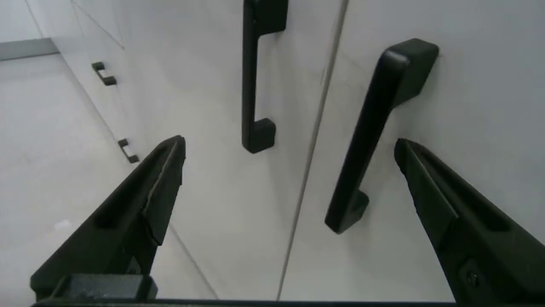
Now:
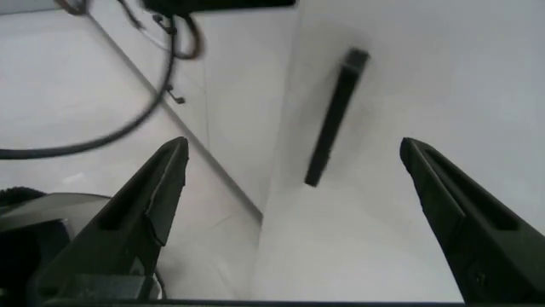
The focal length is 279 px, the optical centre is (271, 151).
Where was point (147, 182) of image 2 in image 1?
on the gripper
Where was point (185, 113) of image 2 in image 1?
hidden
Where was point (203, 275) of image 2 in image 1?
out of view
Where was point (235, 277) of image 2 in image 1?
out of view
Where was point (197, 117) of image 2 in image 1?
hidden
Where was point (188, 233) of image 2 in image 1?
out of view
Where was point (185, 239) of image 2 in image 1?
out of view
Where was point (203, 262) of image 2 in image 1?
out of view
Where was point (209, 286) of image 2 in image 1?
out of view
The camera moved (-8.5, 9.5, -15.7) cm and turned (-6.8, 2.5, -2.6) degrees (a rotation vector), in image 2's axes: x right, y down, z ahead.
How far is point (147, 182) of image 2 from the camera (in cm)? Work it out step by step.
In image 1: it moves with the camera, so can't triangulate
Depth ≈ 9.1 cm
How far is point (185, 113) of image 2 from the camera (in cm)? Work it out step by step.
In image 1: hidden, so can't triangulate
Depth ≈ 88.7 cm
